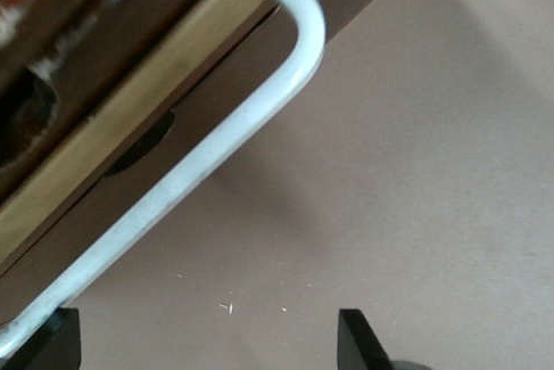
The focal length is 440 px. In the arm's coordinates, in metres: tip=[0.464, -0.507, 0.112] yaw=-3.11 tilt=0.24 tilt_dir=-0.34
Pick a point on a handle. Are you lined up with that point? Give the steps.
Handle: at (149, 212)
Going straight down, the gripper lands at: (263, 261)
Offset right in the image ≈ -0.002 m
Offset up in the image ≈ 0.049 m
Image right, in the arm's axes = (cos(yaw), sin(yaw)) = (cos(-3.11), sin(-3.11)) = (-1.000, -0.032)
Image up, in the arm's axes = (-sin(yaw), cos(yaw)) = (0.032, -1.000)
Move = offset right × image right + offset up × image up = -0.002 × (-1.000, -0.032) + 0.049 × (0.032, -1.000) = (0.004, -0.049) m
New position = tip + move = (0.464, -0.507) + (0.004, -0.049) = (0.468, -0.556) m
Distance to move = √(0.004² + (-0.049)²) = 0.049 m
Lined up (within 0.02 m)? 0.049 ≥ 0.02, so no
